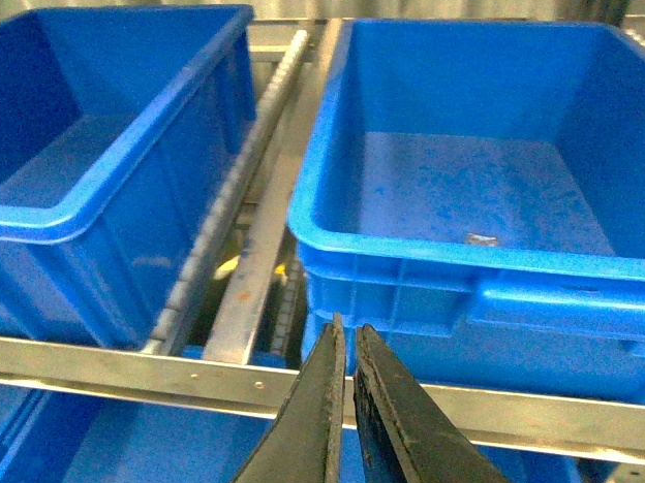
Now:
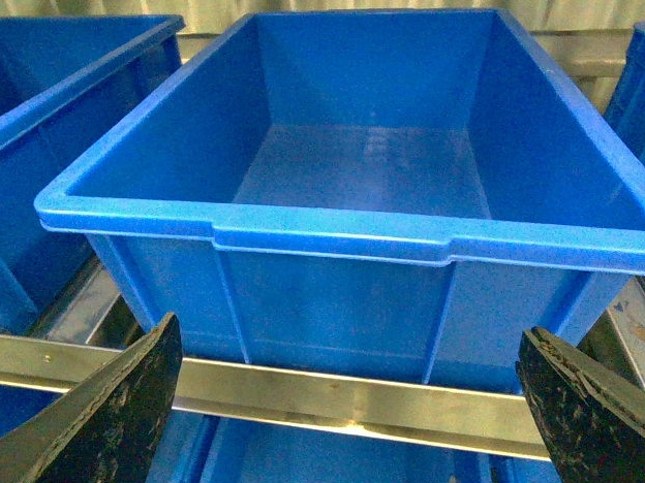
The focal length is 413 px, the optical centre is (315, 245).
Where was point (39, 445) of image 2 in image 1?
on the gripper
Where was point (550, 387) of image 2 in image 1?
on the gripper
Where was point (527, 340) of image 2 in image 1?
on the gripper
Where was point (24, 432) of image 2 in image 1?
on the gripper
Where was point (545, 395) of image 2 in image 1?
on the gripper
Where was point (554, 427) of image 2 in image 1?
on the gripper
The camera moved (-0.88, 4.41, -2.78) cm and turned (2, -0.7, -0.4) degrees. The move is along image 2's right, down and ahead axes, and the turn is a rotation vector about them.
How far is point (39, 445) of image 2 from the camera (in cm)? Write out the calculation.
Match in image 1: it moves with the camera, so can't triangulate
Depth ≈ 6.1 cm
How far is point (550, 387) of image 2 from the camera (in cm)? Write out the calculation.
Match in image 1: it moves with the camera, so can't triangulate
Depth ≈ 8.5 cm
